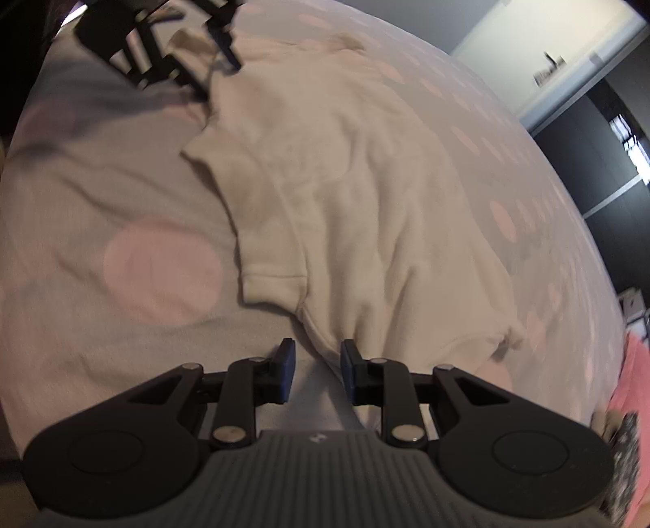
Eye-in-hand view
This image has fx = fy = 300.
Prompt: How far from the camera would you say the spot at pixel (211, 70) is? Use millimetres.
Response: 251 mm

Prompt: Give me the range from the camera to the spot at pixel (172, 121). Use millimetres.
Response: 231 mm

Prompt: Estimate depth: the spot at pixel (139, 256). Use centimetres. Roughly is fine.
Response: 18 cm

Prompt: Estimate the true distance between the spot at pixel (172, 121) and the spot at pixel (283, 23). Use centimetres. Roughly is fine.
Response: 42 cm

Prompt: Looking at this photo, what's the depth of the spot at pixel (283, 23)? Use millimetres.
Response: 449 mm

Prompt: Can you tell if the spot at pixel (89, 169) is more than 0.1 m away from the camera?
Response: yes

